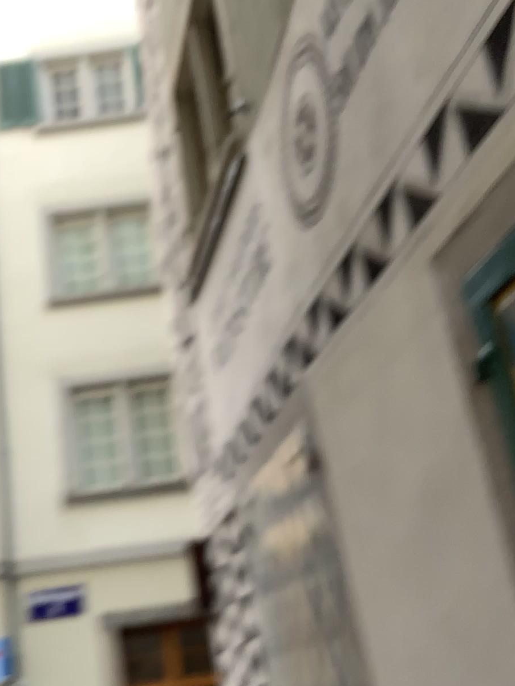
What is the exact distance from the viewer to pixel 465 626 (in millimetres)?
2724

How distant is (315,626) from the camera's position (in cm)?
402

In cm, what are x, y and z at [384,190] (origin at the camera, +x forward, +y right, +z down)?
(306, 41, -49)

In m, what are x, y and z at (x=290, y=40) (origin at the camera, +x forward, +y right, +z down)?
(3.84, 0.13, -1.21)

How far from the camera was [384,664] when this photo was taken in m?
3.31

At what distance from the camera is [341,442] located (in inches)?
142

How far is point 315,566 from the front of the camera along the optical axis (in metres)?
3.95

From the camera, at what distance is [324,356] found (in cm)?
379

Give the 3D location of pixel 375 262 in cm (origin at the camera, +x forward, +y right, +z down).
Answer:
(325, 40, -27)

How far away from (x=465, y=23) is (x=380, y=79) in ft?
1.81

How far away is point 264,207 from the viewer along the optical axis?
4.39 meters

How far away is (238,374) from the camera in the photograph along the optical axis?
16.0ft

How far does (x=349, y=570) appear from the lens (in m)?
3.59
